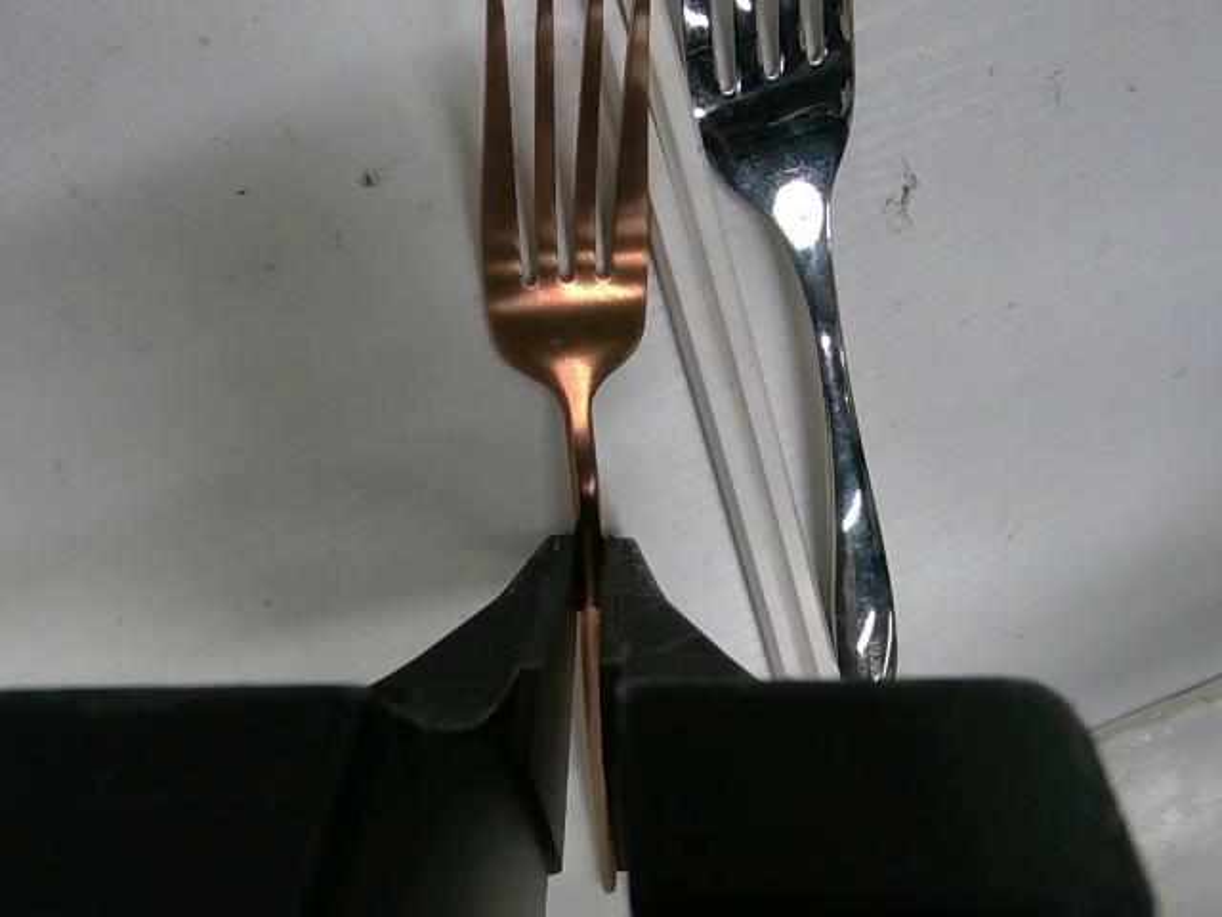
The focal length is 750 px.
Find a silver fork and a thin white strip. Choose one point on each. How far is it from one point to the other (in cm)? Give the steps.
Silver fork: pixel (774, 128), depth ≈ 11.6 cm
Thin white strip: pixel (694, 258), depth ≈ 12.5 cm
Offset in the image plane ≈ 2.1 cm
Depth offset = 12.5 - 11.6 = 0.9 cm
Straight-line distance = √(offset in the image plane² + depth offset²) = √(2.1² + 0.9²) = 2.3 cm
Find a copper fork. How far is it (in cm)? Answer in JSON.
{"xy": [566, 323], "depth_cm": 12.1}
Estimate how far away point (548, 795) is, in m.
0.09
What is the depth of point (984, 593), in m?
0.18
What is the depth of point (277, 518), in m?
0.13
